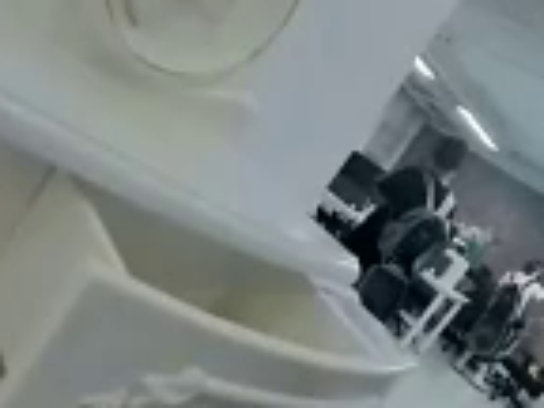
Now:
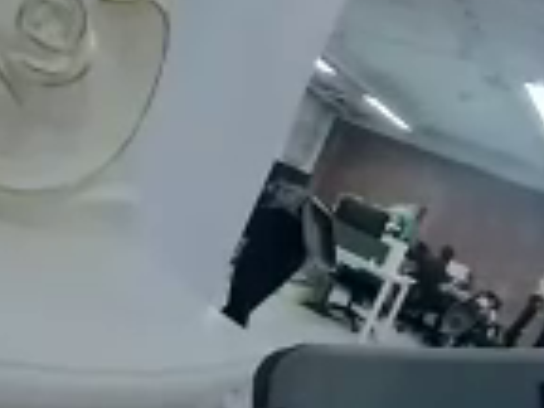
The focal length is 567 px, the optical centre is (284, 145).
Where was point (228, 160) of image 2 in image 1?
[342, 95]
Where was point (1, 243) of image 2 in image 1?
[133, 110]
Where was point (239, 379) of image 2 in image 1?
[327, 269]
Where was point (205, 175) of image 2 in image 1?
[315, 110]
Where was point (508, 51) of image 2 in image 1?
out of view
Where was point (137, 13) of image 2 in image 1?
out of view
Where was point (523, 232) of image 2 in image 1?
out of view
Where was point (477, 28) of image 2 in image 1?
out of view
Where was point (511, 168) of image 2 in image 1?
out of view
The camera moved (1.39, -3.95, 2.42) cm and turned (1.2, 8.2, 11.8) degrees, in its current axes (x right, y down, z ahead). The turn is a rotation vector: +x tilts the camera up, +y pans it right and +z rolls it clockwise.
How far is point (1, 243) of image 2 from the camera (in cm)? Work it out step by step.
In image 1: (133, 110)
Lens distortion: too large to triangulate
Depth ≈ 25.8 cm
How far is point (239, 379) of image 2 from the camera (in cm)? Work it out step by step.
In image 1: (327, 269)
Lens distortion: too large to triangulate
Depth ≈ 23.2 cm
